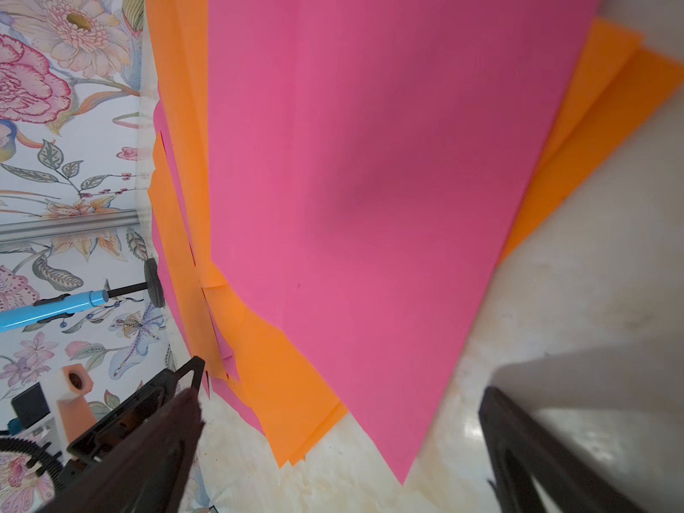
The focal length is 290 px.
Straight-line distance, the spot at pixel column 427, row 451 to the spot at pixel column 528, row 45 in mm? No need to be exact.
137mm
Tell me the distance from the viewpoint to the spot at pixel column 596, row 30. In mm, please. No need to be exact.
59mm
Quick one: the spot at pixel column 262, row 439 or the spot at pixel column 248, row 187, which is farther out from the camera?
The spot at pixel column 262, row 439
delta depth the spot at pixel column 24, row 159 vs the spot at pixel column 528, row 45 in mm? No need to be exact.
423mm
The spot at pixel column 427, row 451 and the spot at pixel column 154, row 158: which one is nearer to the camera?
The spot at pixel column 427, row 451
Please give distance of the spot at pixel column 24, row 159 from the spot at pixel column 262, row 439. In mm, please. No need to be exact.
612mm
